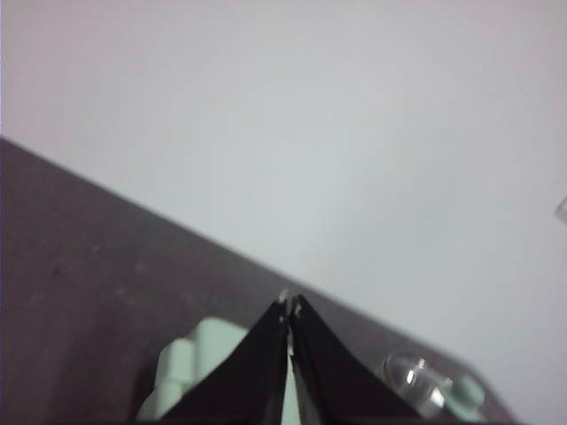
In this image, the depth of point 392,205 is roughly 84.9 cm.
Relative to the camera, point 387,226 sits at a depth of 86.8 cm.
Of the pair point 260,98 and point 247,261, the one farther out is point 247,261.
Of point 454,61 and point 222,308, the one with the larger depth is point 454,61.
From where the picture was taken, point 452,120 is about 79.0 cm away.
